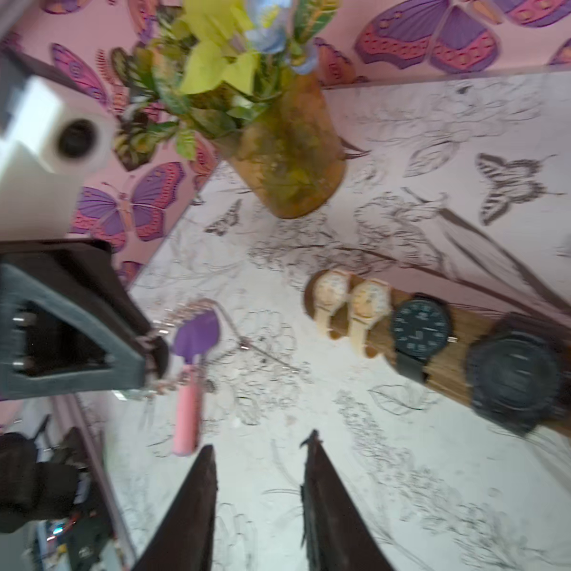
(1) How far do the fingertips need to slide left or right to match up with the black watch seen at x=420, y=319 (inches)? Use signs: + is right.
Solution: +4.6
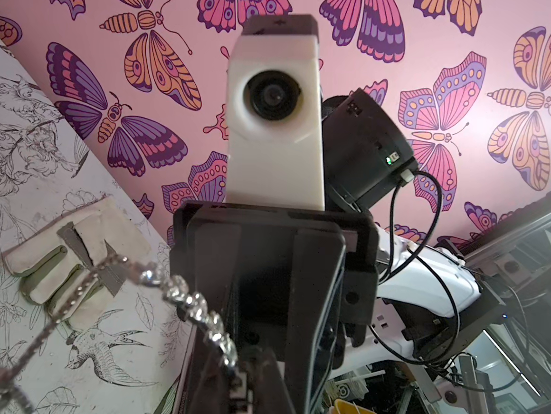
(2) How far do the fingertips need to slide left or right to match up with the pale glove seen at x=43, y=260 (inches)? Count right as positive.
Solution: -10.1
